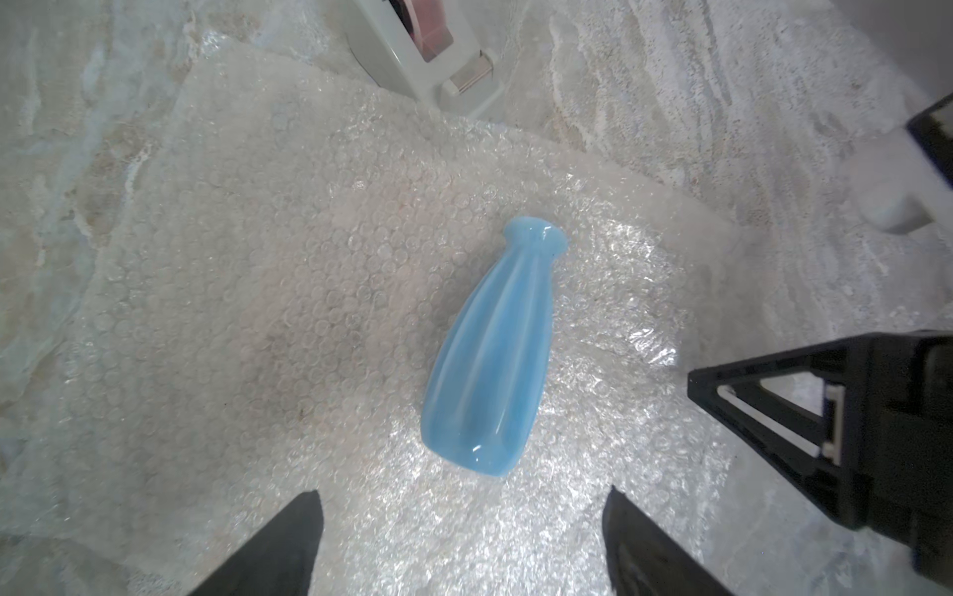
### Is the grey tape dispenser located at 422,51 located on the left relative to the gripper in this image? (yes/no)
yes

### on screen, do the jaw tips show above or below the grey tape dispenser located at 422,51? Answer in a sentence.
In the image, the jaw tips are below the grey tape dispenser located at 422,51.

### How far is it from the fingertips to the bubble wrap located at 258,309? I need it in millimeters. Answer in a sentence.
The Euclidean distance from the gripper fingertips to the bubble wrap located at 258,309 is 176 mm.

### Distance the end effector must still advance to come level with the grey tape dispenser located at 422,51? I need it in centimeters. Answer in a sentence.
To be level with the grey tape dispenser located at 422,51, the gripper must still advance 17.1 cm.

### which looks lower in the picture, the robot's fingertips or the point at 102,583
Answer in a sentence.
The point at 102,583 is lower in the picture.

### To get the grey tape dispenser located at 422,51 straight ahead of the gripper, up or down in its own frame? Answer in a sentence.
In the tool frame, the vertical direction toward the grey tape dispenser located at 422,51 is up.

